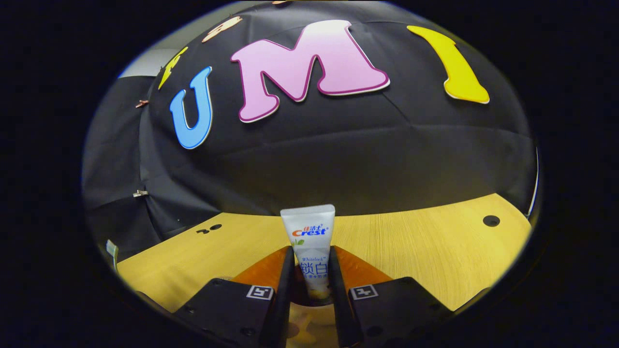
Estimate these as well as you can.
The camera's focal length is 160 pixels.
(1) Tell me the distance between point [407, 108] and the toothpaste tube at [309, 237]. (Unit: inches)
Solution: 12.6 inches.
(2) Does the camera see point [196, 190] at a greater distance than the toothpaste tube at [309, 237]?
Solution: Yes.
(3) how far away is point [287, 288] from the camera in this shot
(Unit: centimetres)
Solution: 7.2 centimetres.
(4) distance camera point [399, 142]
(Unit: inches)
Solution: 11.0 inches.
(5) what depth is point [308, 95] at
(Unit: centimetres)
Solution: 29.4 centimetres.
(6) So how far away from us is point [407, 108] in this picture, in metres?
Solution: 0.242 metres.
